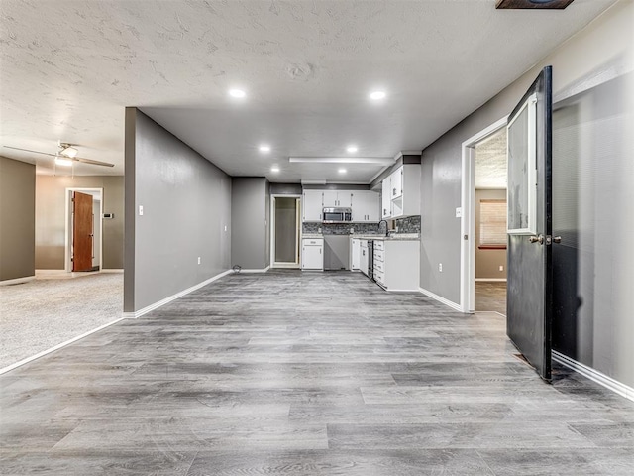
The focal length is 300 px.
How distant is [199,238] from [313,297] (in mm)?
2440

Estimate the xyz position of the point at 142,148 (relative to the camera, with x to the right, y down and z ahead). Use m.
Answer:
(-2.06, -1.05, 3.50)

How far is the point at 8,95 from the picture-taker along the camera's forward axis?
317 cm

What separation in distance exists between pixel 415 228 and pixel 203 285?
4.00 m

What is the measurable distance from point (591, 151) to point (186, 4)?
2.80 m

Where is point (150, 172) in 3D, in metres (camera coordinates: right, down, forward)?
(-2.05, -0.81, 3.66)

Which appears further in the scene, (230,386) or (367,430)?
(230,386)

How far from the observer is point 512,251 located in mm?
2615

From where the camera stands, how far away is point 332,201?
26.3 ft

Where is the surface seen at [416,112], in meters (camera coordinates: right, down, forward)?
(1.16, -1.46, 3.48)

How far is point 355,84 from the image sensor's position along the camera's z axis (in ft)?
9.19

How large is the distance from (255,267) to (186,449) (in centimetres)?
635

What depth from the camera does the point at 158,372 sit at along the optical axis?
2.01 m

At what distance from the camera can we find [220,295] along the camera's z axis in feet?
15.3

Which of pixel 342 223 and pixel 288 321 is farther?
pixel 342 223

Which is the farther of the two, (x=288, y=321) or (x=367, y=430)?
(x=288, y=321)

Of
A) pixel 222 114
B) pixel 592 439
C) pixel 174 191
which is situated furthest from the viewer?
pixel 174 191

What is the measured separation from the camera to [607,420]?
4.94 ft

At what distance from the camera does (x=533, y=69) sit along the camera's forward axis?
2508 millimetres

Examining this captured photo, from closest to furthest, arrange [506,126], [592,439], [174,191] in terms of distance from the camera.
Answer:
[592,439]
[506,126]
[174,191]

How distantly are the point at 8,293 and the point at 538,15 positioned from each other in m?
7.28

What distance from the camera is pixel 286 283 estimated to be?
5797 millimetres

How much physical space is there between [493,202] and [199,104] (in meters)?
6.13
